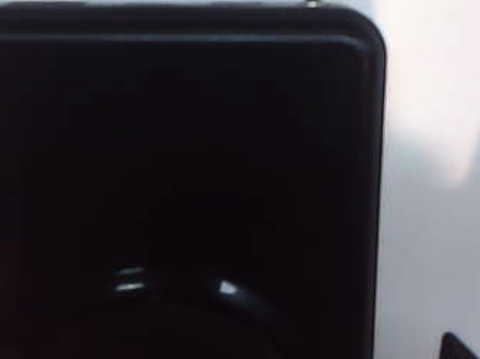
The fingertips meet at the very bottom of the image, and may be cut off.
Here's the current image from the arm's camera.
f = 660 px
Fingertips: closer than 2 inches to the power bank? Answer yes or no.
yes
